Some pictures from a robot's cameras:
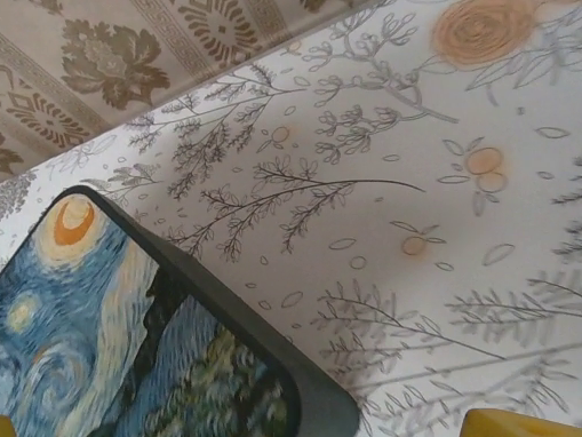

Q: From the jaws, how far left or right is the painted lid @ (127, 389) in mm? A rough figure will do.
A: 31 millimetres left
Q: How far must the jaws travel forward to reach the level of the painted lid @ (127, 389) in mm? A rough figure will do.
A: around 31 millimetres
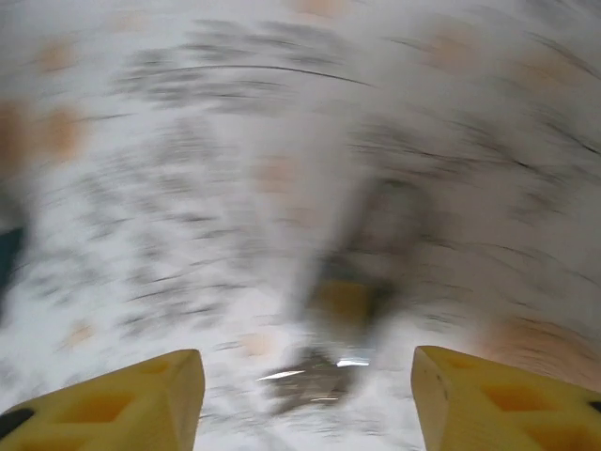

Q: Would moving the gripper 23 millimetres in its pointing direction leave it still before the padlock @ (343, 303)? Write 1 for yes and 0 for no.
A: 1
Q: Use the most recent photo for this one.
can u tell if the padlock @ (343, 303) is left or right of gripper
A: right
